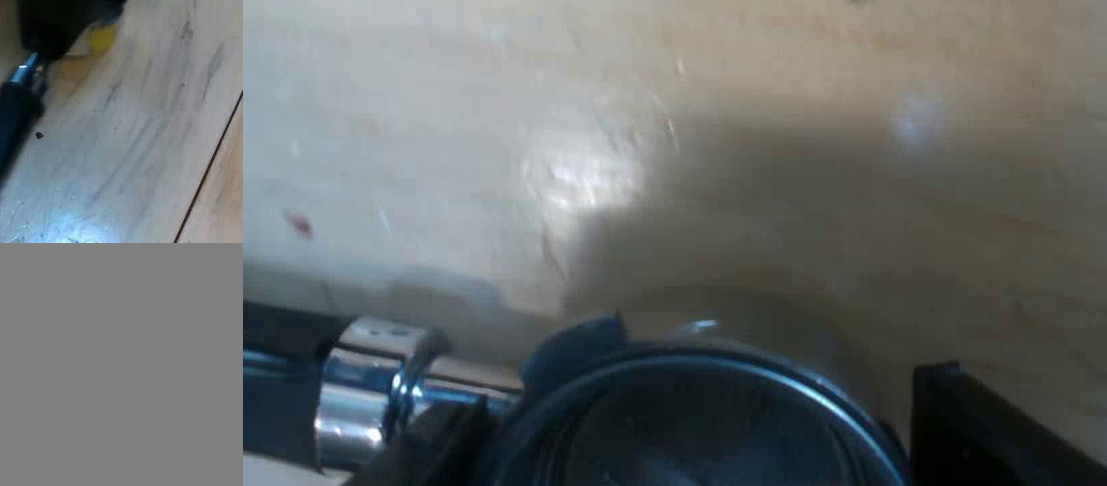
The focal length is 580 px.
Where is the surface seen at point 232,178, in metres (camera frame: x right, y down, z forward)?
(0.059, 0.031, 0.316)

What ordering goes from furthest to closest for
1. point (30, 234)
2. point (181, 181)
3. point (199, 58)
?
point (199, 58) → point (181, 181) → point (30, 234)

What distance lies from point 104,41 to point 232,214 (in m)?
0.115

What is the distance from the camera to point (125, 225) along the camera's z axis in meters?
0.298

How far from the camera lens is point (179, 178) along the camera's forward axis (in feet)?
1.023

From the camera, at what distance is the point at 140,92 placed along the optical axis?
0.325 m

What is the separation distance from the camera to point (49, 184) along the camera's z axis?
29.8cm

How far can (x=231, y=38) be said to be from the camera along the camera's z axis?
13.62 inches

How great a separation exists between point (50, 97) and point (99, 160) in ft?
0.142

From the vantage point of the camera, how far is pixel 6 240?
284mm

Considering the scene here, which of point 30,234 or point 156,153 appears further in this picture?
point 156,153

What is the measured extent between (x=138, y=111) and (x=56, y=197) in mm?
66

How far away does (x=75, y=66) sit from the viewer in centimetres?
32.4

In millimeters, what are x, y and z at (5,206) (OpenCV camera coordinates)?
(-59, 43, 290)

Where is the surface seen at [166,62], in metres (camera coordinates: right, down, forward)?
(0.025, -0.033, 0.334)

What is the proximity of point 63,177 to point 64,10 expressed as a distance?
0.105 meters

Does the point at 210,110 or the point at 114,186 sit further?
the point at 210,110

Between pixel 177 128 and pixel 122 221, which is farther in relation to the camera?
pixel 177 128

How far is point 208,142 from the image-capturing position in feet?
1.055

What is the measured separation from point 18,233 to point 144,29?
0.135m

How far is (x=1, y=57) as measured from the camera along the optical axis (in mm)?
317

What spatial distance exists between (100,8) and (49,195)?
0.111 metres

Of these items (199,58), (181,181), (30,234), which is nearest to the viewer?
(30,234)
